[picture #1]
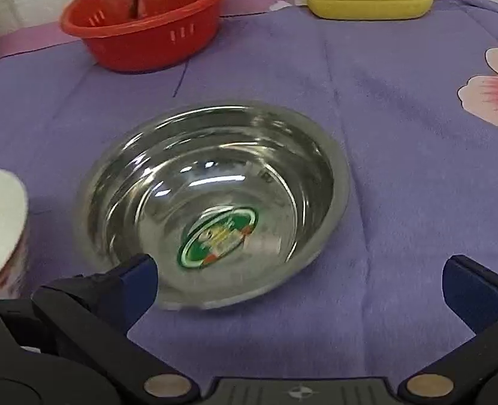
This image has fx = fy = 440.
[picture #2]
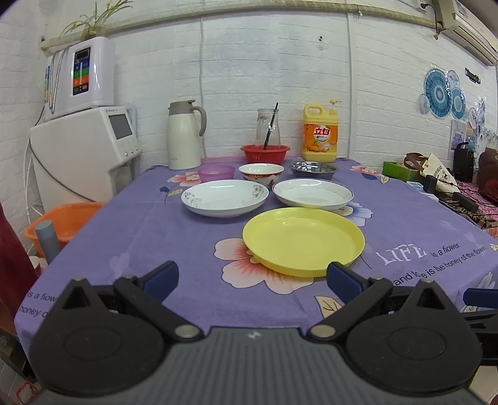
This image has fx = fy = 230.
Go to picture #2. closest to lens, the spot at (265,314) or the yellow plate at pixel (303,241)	The spot at (265,314)
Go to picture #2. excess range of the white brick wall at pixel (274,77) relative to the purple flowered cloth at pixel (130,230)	19.3 in
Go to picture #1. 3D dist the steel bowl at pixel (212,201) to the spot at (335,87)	6.2 in
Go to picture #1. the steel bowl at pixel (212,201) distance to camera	10.2 in
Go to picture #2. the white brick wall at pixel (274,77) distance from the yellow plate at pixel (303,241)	31.2 in
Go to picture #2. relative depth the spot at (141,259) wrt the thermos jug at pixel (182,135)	-18.9 in
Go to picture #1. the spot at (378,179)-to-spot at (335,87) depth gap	3.0 in
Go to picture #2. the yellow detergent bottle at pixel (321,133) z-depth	34.4 in
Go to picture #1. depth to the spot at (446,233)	9.3 in
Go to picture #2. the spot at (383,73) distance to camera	35.5 in
